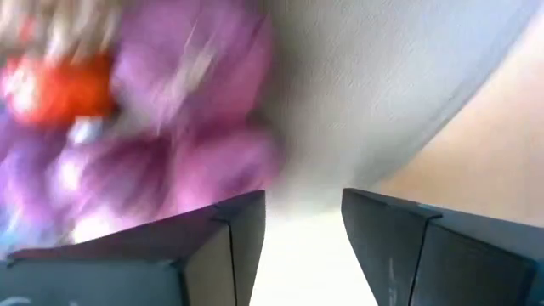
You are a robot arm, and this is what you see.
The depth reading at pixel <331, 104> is 11.4 cm.
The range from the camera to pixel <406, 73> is 9.7 cm.
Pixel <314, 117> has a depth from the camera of 11.9 cm.
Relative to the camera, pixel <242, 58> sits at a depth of 10.3 cm.
